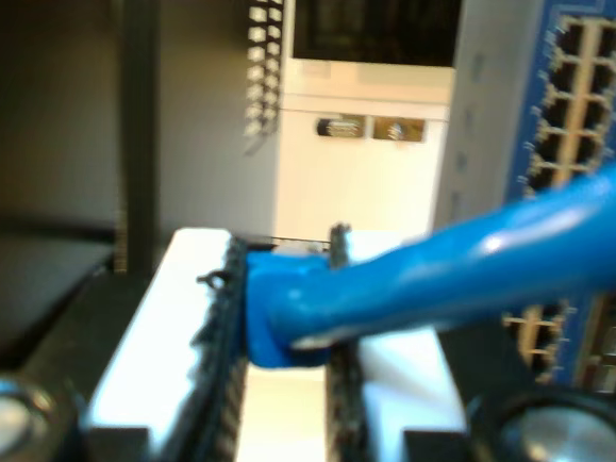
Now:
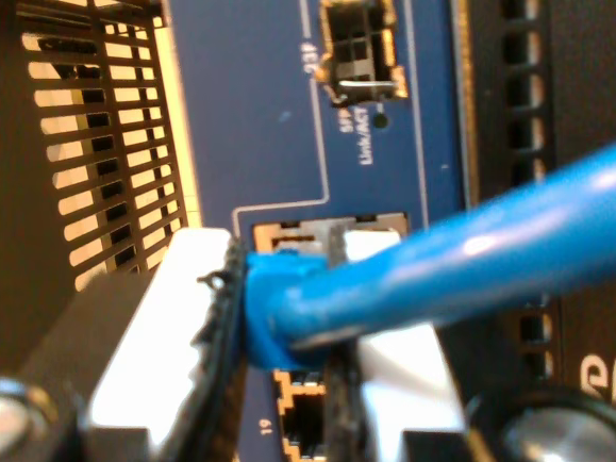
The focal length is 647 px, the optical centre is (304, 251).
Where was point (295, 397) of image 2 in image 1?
[555, 101]
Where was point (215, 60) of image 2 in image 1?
out of view
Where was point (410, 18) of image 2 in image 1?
out of view
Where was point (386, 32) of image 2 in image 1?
out of view
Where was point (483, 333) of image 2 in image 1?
on the gripper
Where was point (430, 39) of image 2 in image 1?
out of view
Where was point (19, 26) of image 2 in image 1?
out of view
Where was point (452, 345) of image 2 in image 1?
on the gripper
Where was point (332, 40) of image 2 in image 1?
out of view
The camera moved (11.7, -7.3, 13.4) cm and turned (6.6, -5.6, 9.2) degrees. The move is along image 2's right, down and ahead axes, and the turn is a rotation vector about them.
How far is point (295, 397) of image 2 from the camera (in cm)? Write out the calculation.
Match in image 1: (555, 101)
Lens distortion: small
Without the rotation = (555, 101) rotated by (-6.6, 5.6, -9.2) degrees = (601, 129)
Parallax in x = 601 - 295 = 306 px
Pixels from centre = 601 - 304 = 297 px
Depth = (focal length · move right - pixels from centre · move ahead) / parallax = (647 · 11.7 - 297 · 13.4) / 306 = (7569.9 - 3979.8) / 306 = 3590.1 / 306 = 11.7 cm
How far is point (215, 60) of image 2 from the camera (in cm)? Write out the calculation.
Match in image 1: out of view, so can't triangulate
Depth by eye ≈ 10.4 cm
